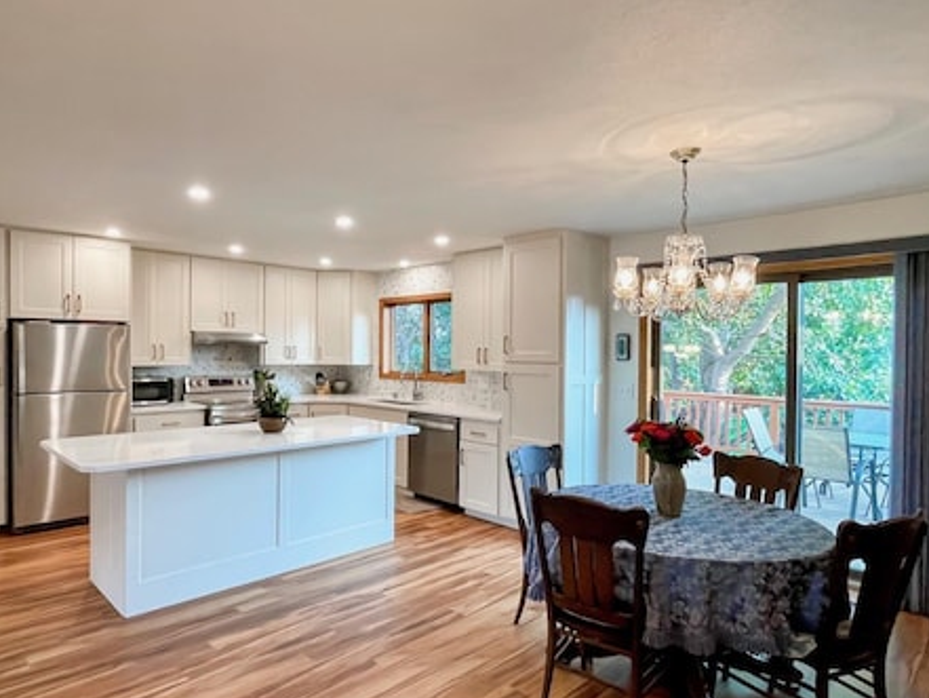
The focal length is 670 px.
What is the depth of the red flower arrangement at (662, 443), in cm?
274.4
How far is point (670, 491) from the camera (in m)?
2.78
